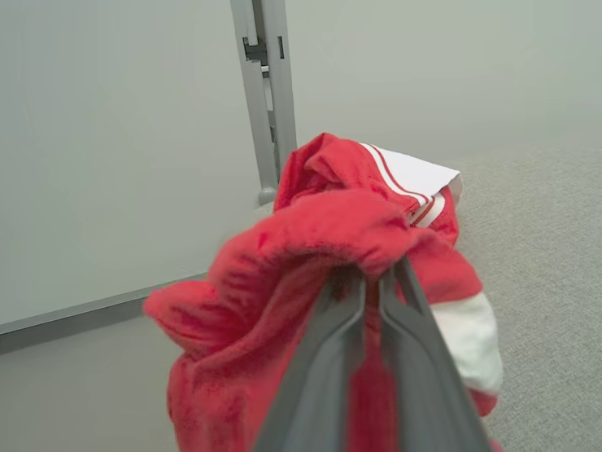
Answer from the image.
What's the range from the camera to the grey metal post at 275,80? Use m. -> about 0.698 metres
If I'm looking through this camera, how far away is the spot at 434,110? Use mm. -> about 805 millimetres
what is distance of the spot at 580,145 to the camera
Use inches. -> about 20.2 inches
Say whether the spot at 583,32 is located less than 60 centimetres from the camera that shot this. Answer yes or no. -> no
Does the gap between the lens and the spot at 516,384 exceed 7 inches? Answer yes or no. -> yes
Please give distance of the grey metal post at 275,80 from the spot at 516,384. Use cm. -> about 61.0 centimetres
